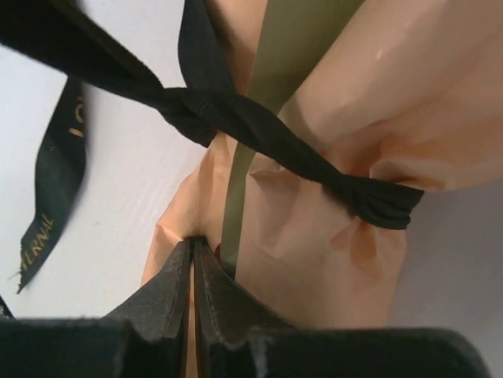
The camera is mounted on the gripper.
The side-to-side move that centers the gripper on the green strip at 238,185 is 0.5 inches to the right.
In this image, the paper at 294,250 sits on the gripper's right.
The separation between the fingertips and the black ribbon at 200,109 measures 3.0 inches.
